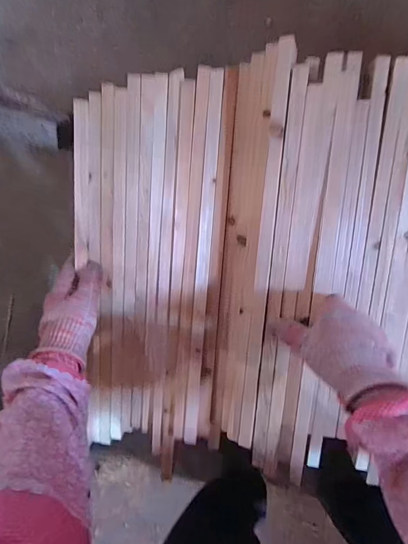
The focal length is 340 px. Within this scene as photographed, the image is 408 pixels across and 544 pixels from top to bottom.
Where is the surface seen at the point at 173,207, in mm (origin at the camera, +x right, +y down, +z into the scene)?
(-40, -84, 447)

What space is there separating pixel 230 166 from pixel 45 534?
1.310 ft

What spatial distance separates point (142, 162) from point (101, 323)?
0.232m

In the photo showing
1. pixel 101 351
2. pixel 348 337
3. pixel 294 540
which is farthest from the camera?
pixel 294 540

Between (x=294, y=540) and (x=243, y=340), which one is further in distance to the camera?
(x=294, y=540)

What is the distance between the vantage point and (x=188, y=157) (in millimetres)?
434

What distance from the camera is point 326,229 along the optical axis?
0.401m

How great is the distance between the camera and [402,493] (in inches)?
11.42

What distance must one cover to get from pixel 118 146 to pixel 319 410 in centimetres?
45.1

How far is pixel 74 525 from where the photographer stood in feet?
0.881

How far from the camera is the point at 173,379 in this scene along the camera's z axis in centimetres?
49.0

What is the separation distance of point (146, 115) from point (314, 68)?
0.685ft

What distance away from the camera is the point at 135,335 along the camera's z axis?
492 mm

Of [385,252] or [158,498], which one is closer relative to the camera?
[385,252]

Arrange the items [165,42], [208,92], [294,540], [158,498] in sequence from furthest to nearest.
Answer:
[294,540] > [158,498] > [165,42] > [208,92]

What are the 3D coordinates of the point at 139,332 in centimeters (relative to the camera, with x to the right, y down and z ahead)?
(-9.2, 8.6, 49.0)

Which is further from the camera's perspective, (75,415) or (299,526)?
(299,526)

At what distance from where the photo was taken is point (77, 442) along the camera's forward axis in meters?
0.344

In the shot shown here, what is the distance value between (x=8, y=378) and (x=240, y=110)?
40.1cm

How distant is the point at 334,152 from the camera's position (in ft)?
1.241

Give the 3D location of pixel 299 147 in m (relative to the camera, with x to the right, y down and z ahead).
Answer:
(0.109, -0.142, 0.385)

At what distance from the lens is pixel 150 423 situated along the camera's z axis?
512mm

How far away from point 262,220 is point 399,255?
0.186 m
